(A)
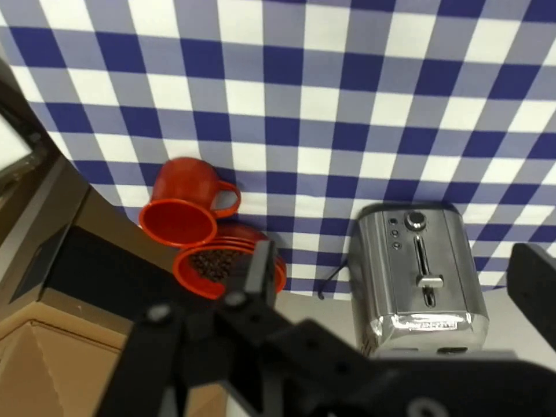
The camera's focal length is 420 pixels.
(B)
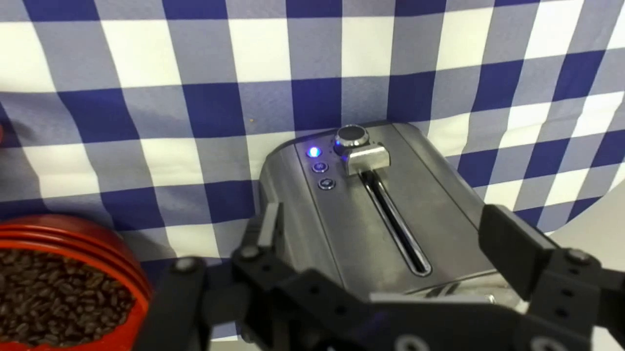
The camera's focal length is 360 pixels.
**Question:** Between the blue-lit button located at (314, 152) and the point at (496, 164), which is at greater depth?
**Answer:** the point at (496, 164)

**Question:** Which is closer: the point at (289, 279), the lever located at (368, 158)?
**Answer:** the point at (289, 279)

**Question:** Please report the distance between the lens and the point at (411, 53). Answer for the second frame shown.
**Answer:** 0.287 m

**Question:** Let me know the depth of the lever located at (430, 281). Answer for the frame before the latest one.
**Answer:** 0.476 m

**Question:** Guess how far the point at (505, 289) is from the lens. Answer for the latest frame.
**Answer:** 0.168 m

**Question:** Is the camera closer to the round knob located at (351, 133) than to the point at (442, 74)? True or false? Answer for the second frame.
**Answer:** true

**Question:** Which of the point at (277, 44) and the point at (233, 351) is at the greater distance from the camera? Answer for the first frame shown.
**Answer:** the point at (277, 44)

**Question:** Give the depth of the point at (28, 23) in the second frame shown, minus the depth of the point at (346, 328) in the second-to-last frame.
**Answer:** -0.741 m

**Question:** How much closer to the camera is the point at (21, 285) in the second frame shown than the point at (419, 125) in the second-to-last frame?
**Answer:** 0.200 m

